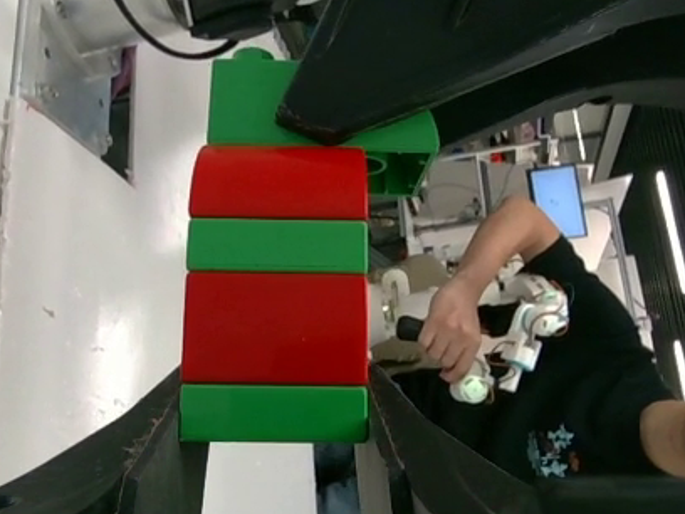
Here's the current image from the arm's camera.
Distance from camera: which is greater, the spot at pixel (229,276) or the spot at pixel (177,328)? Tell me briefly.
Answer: It would be the spot at pixel (177,328).
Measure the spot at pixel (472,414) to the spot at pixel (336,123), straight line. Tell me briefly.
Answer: I get 40.7 inches.
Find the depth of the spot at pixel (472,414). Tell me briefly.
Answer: The camera is 43.1 inches from the spot at pixel (472,414).
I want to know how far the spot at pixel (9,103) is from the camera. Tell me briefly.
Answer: About 14.8 inches from the camera.
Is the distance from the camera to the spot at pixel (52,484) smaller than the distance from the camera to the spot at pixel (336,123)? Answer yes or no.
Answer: Yes.
